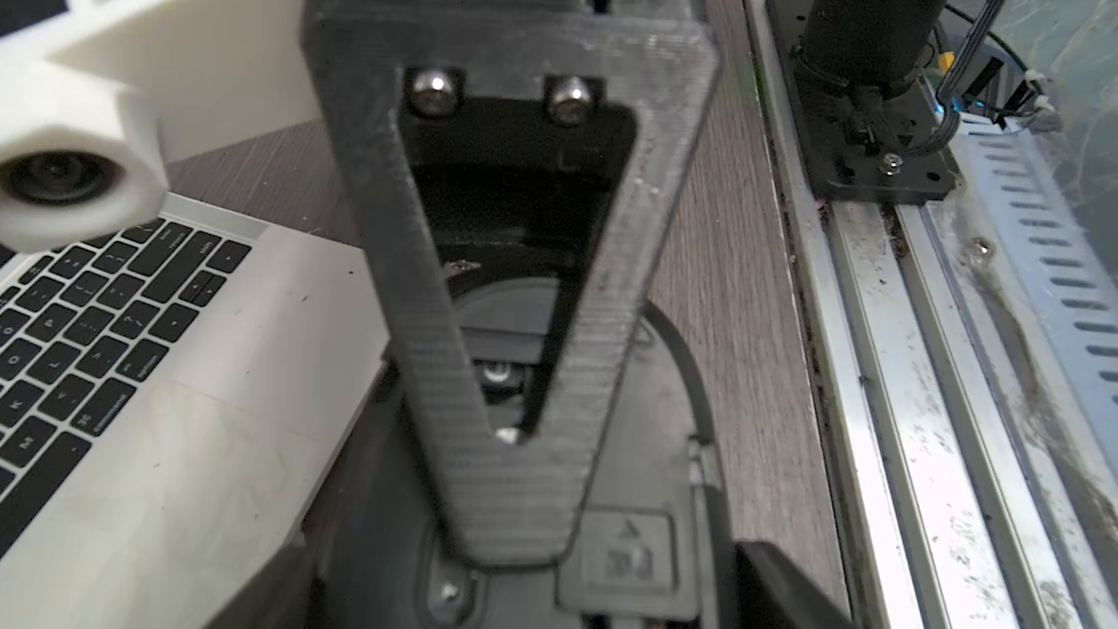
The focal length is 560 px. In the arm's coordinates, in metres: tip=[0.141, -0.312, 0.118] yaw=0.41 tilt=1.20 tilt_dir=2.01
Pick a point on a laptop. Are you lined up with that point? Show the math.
Laptop: at (10, 452)
Spot straight below the gripper: (516, 577)
Offset right in the image ≈ -0.208 m
Offset up in the image ≈ 0.070 m
Image right, in the arm's axes = (cos(yaw), sin(yaw)) = (cos(0.41), sin(0.41)) = (0.917, 0.399)
Image up, in the arm's axes = (-sin(yaw), cos(yaw)) = (-0.399, 0.917)
Move = offset right × image right + offset up × image up = -0.208 × (0.917, 0.399) + 0.070 × (-0.399, 0.917) = (-0.219, -0.019) m
Target = tip + move = (0.141, -0.312) + (-0.219, -0.019) = (-0.078, -0.331) m
Length of the move = √((-0.219)² + (-0.019)²) = 0.220 m
Lined up (within 0.02 m)? 0.220 ≥ 0.02, so no
